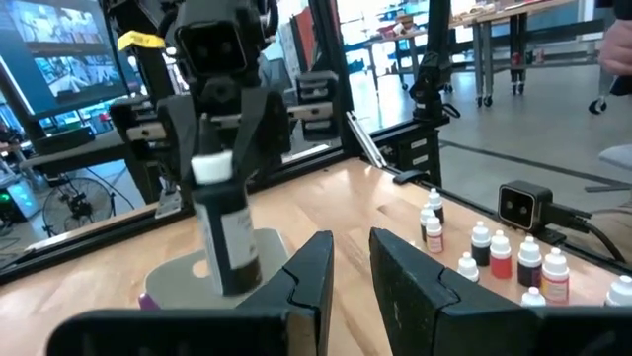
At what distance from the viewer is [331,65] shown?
0.660 m

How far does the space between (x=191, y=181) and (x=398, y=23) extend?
487.7 cm

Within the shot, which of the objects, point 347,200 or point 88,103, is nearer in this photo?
point 347,200

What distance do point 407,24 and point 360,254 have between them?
15.501 ft

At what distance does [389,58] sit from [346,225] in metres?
4.560

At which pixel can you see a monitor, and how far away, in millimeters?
(59, 49), 1057 millimeters

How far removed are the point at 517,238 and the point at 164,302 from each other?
38.4 centimetres

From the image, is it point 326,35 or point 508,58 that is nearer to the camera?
point 326,35

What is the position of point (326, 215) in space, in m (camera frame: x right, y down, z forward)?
(0.012, 0.054, 0.514)

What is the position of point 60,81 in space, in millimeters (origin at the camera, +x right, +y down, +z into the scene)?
(-840, -325, 1031)

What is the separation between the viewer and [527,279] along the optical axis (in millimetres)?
291

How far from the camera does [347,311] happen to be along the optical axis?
0.319 metres

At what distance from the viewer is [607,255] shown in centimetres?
30.9

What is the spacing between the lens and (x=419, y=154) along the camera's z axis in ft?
2.595

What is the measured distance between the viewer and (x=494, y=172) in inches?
89.12

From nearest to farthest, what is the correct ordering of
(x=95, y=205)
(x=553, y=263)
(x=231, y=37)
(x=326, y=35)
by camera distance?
(x=231, y=37)
(x=553, y=263)
(x=326, y=35)
(x=95, y=205)

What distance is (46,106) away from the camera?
96.4cm

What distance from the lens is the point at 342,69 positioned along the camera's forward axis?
2.173ft
